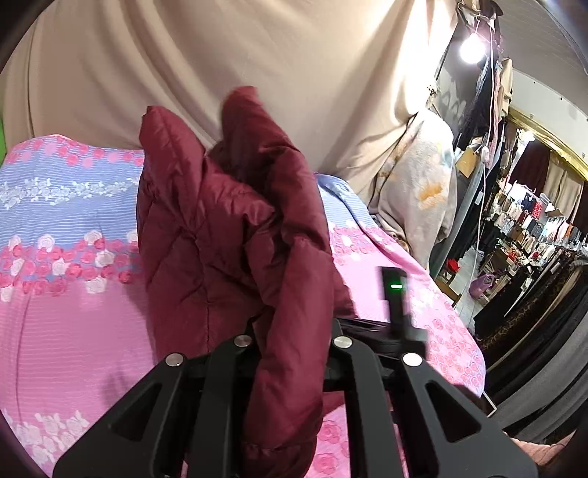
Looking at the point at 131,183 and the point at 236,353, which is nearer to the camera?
the point at 236,353

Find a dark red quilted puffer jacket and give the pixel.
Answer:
(228, 235)

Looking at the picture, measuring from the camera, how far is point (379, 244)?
2.202 ft

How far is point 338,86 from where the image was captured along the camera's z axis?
0.56 meters

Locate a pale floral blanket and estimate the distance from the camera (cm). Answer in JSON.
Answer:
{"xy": [423, 199], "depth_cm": 68.6}

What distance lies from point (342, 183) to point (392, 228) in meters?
0.24

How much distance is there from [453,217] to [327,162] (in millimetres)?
545

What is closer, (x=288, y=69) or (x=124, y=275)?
(x=124, y=275)

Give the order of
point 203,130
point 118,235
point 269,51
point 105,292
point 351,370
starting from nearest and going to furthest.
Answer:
point 351,370
point 105,292
point 118,235
point 269,51
point 203,130

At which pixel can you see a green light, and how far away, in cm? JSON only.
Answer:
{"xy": [396, 286], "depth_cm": 23.0}

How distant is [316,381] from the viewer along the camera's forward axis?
0.203 ft

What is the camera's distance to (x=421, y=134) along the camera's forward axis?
0.69 meters

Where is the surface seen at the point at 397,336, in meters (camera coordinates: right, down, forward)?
(0.110, 0.099, 0.201)

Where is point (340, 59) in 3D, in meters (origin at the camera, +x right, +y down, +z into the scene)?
(0.143, -0.533, 0.488)

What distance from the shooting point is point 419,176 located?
0.69m

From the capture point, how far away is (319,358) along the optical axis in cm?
6.7

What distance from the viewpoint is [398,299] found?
0.22 m

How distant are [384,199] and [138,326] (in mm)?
825

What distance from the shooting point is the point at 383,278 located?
0.24m

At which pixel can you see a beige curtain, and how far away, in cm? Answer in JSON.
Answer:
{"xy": [257, 55], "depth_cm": 40.4}

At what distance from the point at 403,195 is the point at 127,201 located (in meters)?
0.82
